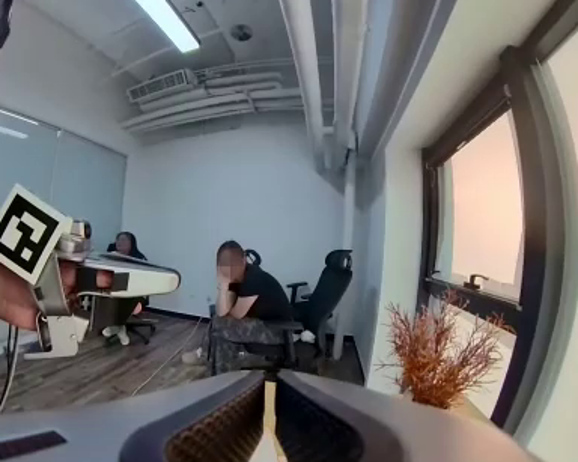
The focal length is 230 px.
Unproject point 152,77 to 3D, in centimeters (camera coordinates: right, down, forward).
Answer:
(-179.8, -217.0, 256.1)

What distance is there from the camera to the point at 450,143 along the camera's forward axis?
1064mm

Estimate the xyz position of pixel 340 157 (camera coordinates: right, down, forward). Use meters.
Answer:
(0.481, -0.686, 2.087)

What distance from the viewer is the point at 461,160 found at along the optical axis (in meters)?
1.090

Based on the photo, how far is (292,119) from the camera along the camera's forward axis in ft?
8.919

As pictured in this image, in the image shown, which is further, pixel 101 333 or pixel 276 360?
pixel 101 333

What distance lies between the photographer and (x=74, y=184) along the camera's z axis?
2.053 meters

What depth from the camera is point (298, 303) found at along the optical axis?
2390 millimetres

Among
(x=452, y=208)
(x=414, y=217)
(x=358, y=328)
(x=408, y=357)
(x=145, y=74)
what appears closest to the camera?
(x=408, y=357)

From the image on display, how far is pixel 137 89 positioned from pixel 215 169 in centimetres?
141.3

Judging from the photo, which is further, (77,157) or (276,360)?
(77,157)

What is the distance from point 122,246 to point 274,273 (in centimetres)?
169.0

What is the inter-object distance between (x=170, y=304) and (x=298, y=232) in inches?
80.16

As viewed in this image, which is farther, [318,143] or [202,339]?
[202,339]

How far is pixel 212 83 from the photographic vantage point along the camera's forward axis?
93.61 inches

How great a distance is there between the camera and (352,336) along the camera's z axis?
245.3 centimetres

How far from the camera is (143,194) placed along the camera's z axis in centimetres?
291.7

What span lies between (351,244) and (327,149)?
0.952 metres

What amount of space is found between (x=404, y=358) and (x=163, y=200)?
3.246 meters

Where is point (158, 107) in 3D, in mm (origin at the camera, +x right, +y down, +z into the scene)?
(-1610, -1620, 2506)

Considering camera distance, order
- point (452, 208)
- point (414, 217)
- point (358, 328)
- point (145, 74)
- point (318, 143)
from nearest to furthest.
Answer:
point (452, 208) < point (414, 217) < point (318, 143) < point (358, 328) < point (145, 74)

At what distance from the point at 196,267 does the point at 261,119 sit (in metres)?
2.063

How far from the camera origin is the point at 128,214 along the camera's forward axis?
2916 mm
